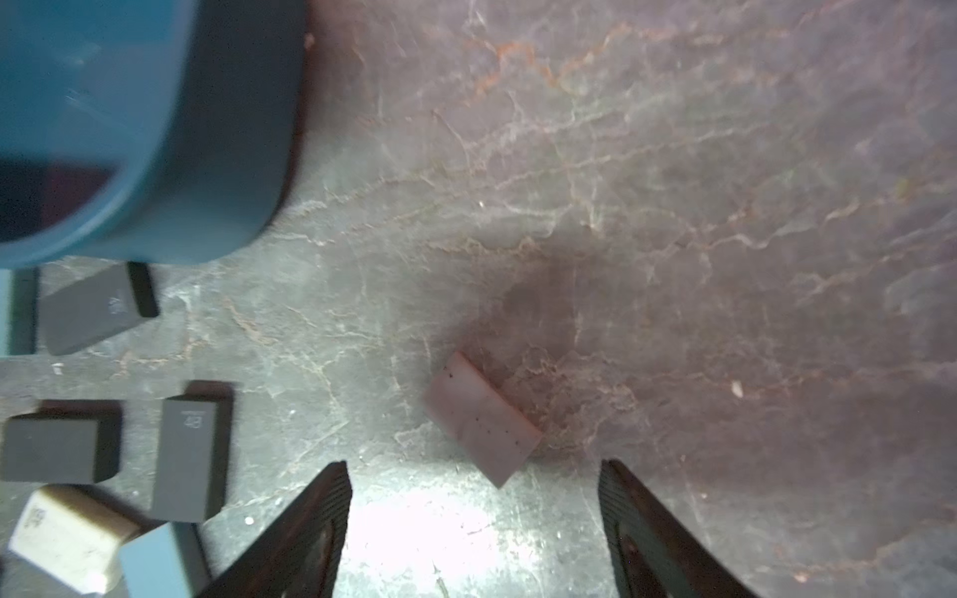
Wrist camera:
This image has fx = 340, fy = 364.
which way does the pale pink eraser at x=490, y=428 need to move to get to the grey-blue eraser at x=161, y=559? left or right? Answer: left
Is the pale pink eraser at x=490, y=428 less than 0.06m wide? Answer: yes
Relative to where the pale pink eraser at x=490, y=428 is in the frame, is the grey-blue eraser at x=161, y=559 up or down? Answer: down
